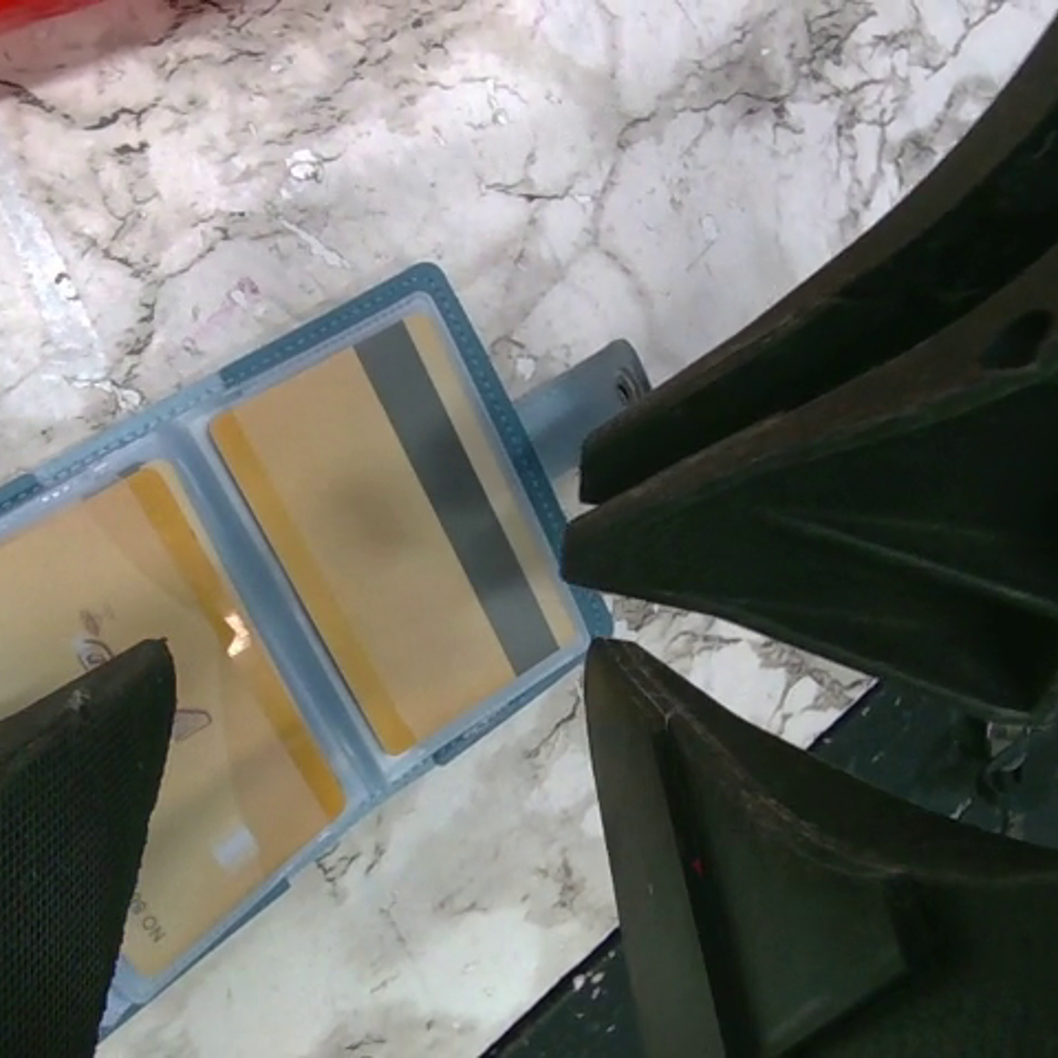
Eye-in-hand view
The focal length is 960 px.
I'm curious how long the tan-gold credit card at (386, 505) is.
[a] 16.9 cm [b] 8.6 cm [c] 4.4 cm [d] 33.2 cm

[b] 8.6 cm

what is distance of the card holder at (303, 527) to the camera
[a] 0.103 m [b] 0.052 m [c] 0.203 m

[c] 0.203 m

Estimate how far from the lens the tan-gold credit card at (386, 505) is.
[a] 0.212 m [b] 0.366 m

[a] 0.212 m

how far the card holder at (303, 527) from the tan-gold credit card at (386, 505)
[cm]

2.0 cm.

